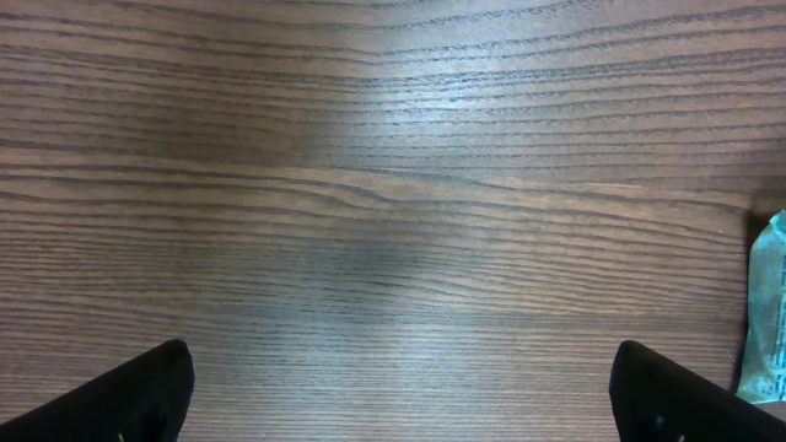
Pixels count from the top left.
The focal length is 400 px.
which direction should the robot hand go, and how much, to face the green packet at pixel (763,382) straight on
right: 23.2 cm, down: 12.8 cm
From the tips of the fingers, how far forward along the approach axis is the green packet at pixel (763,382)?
10.9 cm
